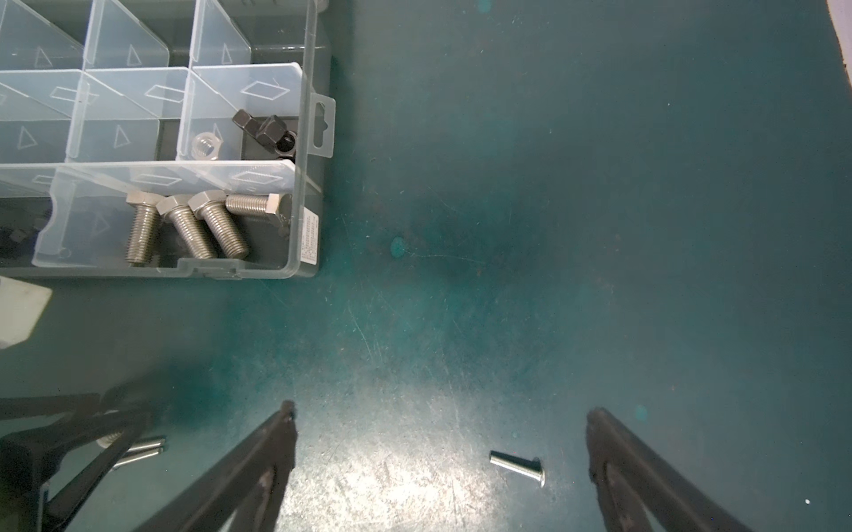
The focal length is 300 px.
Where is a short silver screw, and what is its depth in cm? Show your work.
Pixel: (518, 467)
Edges: (491, 453), (544, 478)
Apparent span = √((544 − 491)² + (478 − 453)²) = 59 px
Actual span ≈ 3.9 cm
Distance = focal length × actual span / apparent span = 300 × 3.9 / 59 = 19.8 cm
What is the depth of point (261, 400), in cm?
22.4
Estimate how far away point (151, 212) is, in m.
0.22
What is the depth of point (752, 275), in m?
0.23
